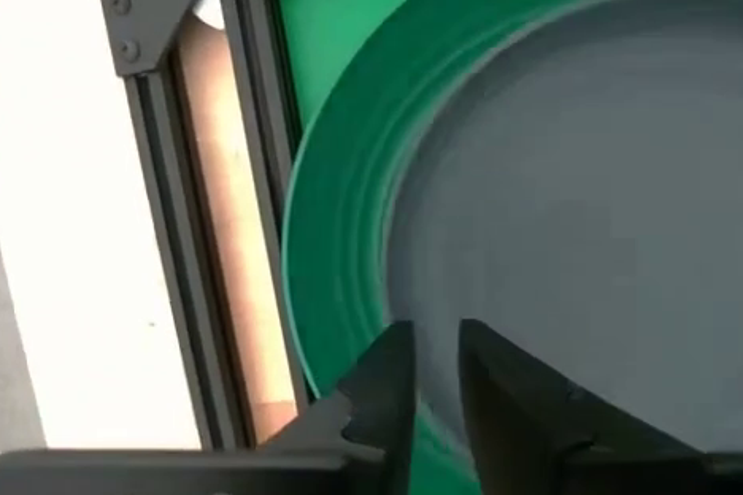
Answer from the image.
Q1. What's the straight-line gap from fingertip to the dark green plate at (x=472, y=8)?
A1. Something like 0.141 meters.

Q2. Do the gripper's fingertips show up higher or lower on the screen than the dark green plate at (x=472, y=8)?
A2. In the frame, the gripper's fingertips appear lower than the dark green plate at (x=472, y=8).

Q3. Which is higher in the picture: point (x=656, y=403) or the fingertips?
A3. In the picture, the fingertips appear higher than point (x=656, y=403).

